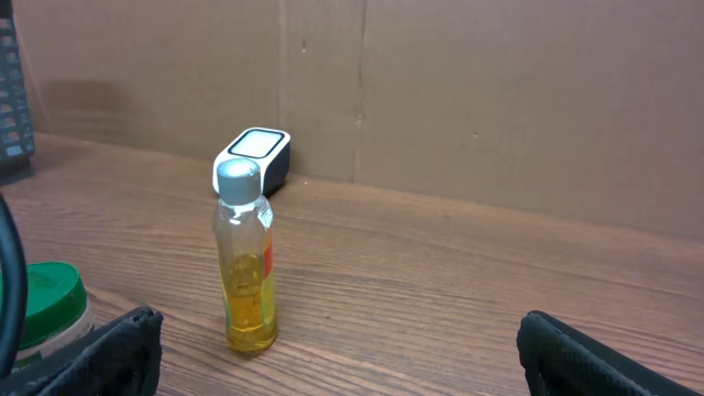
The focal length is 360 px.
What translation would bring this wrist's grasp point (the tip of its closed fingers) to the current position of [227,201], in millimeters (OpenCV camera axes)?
(-89, -31, 167)

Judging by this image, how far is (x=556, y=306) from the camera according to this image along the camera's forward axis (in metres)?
0.384

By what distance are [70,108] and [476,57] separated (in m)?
0.855

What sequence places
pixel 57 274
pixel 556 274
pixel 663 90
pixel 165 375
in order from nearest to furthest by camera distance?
pixel 57 274
pixel 165 375
pixel 556 274
pixel 663 90

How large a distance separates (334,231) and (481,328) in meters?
0.227

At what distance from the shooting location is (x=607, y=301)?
0.395 meters

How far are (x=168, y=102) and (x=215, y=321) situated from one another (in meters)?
0.539

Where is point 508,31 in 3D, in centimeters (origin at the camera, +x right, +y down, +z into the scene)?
(22.8, -23.5, 50.4)

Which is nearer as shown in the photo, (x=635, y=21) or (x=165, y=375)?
(x=165, y=375)

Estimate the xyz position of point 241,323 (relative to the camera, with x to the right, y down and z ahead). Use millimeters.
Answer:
(-89, 106, 295)

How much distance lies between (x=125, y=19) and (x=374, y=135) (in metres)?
0.524

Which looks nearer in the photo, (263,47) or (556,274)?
(556,274)

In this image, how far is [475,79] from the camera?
1.772 feet

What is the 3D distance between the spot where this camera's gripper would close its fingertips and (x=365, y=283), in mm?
315

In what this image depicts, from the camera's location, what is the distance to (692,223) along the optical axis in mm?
534

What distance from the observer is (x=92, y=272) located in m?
0.389

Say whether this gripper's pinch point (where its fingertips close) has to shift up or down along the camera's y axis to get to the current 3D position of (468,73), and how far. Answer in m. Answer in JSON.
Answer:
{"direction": "up", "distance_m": 0.222}

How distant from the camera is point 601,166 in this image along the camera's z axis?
0.538 m

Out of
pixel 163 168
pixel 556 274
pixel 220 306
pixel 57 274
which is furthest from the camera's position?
pixel 163 168

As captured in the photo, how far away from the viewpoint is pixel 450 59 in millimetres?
539

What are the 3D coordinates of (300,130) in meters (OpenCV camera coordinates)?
(-0.087, -0.120, 0.652)

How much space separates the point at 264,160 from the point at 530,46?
16.59 inches

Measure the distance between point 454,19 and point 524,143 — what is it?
0.709 feet

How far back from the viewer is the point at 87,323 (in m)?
0.257

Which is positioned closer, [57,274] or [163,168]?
[57,274]

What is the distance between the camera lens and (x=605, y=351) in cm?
7.0

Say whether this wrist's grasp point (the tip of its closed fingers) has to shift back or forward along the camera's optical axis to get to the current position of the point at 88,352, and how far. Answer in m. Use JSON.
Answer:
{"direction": "back", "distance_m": 0.025}
